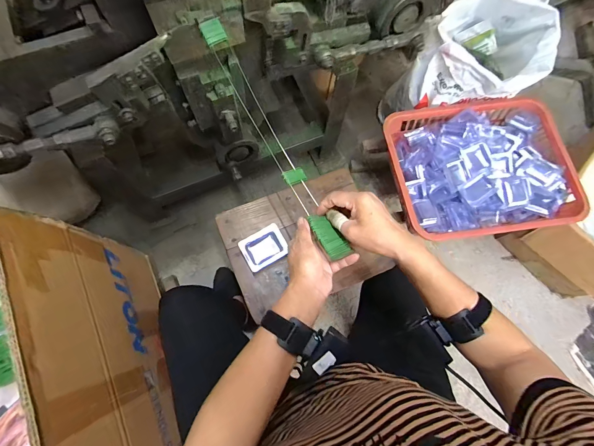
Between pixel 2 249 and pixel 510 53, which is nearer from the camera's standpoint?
pixel 2 249

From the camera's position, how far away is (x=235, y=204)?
1130mm

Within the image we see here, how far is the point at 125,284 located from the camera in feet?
2.077

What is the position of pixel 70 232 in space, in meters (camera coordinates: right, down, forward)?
(-0.399, 0.016, 0.537)

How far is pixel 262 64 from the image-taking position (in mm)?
718

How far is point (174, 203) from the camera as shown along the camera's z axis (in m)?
1.063

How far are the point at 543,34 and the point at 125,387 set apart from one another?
1312mm

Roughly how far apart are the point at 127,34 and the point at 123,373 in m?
0.563

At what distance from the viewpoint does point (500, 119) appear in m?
0.950

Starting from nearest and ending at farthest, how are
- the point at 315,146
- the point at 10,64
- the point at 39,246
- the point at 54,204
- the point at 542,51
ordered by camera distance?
the point at 39,246 → the point at 10,64 → the point at 542,51 → the point at 54,204 → the point at 315,146

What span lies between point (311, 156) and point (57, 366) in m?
0.996

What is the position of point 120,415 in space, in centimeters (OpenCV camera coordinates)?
(-26.2, 28.7, 45.4)

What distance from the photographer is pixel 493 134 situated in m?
0.899

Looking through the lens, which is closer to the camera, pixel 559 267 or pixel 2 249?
pixel 2 249

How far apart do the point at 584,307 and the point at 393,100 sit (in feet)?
3.409

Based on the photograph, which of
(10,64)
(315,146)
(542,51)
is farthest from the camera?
(315,146)

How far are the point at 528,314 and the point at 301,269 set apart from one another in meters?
1.151

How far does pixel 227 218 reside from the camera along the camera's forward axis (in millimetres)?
659

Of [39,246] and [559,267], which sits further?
[559,267]

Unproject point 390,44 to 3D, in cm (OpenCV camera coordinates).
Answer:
(21.2, -40.6, 69.3)

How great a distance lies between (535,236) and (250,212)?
931 mm

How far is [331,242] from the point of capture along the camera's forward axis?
0.433m

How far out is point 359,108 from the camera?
1.275 m
